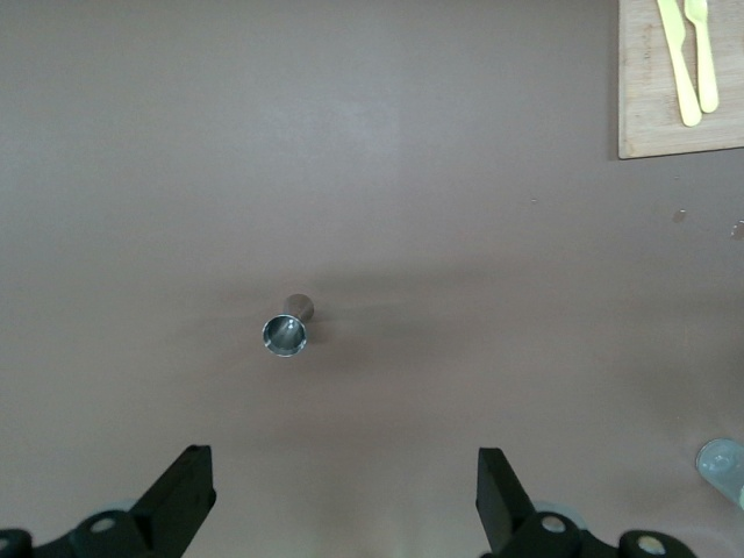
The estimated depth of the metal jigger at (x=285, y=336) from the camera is 19.9 inches.
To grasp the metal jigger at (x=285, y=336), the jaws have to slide left.
